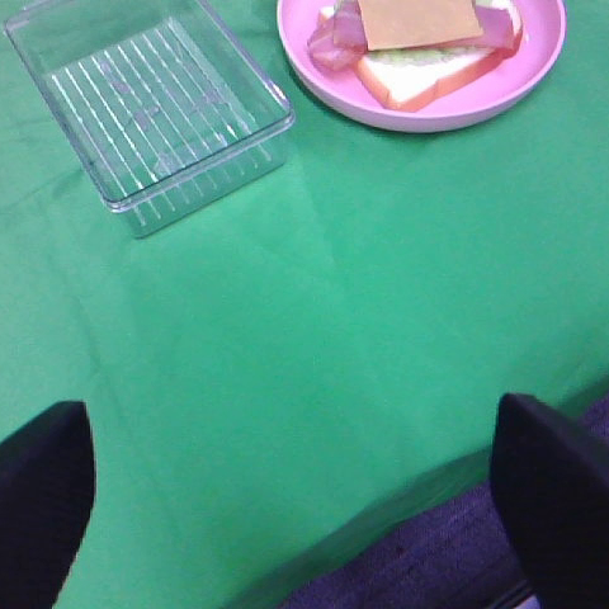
On which side, left or right, of the fingers is the cheese slice at pixel 396,24?
right

Sideways move to line up with the bread slice at pixel 404,79, please. Measure in m. Leave out the unit. Positive means right.
0.085

Left or right: where is the plate at pixel 494,91 relative to the jaws?
right

Estimate how far from the lens the cheese slice at pixel 396,24 is. Measure in m. Leave out the unit.
0.454

Given the gripper's current pointing direction, how far ahead of the fingertips is the bread slice at pixel 404,79, in m? Leave out the unit.
0.362

Tell me the along-axis distance from the gripper's tips to the plate at pixel 494,91. Measure in m. Leave out the unit.
0.374

